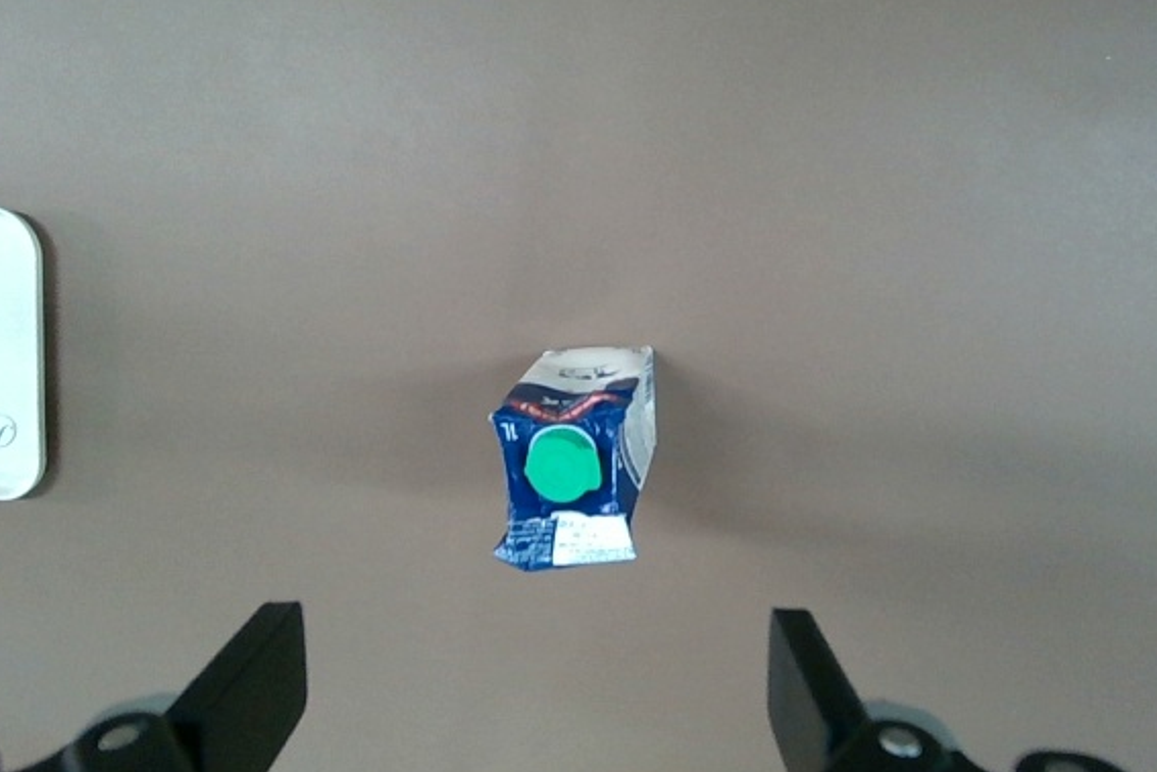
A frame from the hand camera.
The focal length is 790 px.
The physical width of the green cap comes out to 3.3 cm.
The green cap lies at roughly 35.1 cm from the camera.
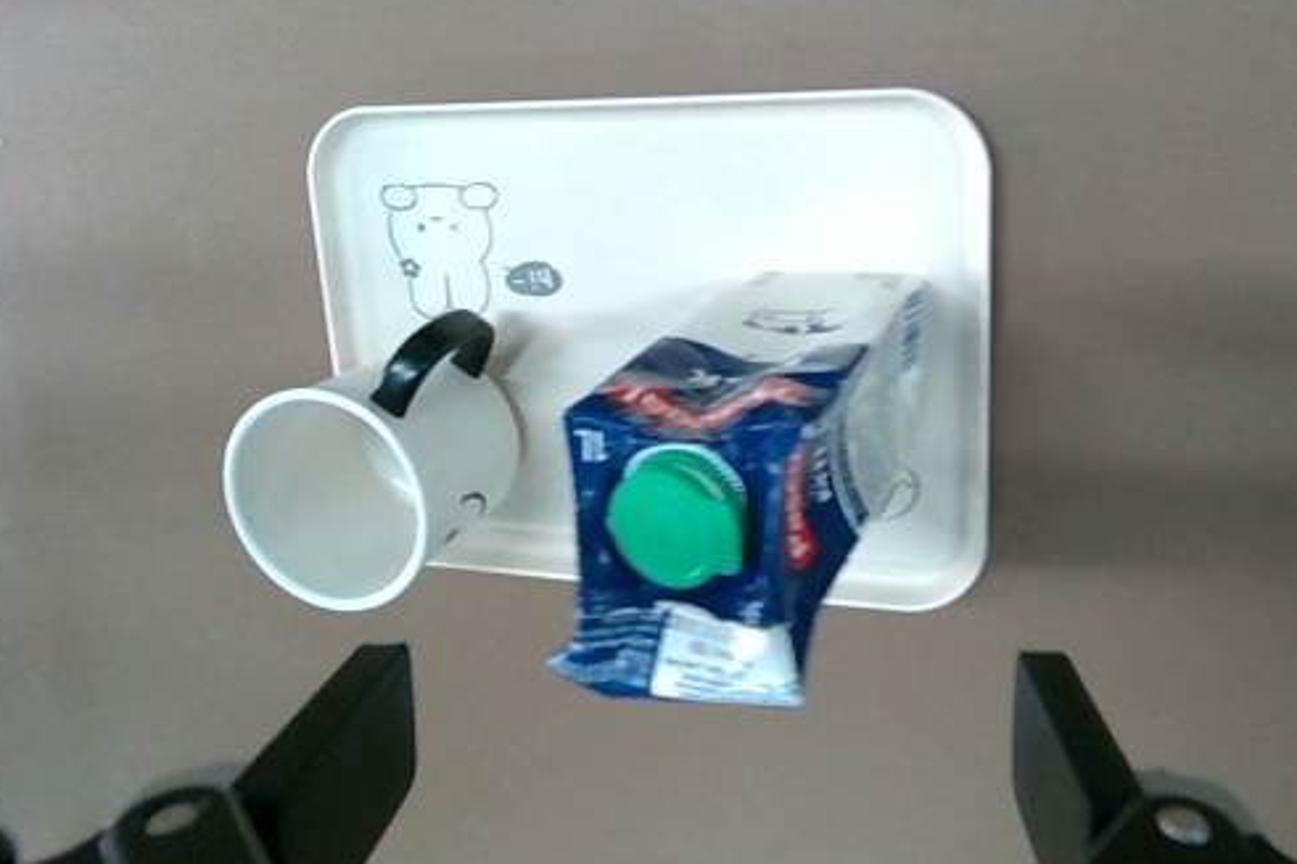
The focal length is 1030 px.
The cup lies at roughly 47.1 cm from the camera.
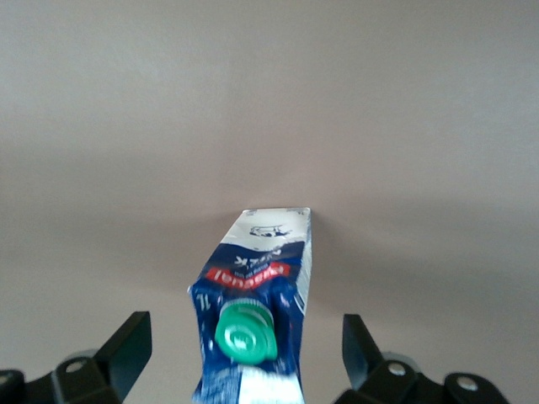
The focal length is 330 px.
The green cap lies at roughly 16.9 cm from the camera.
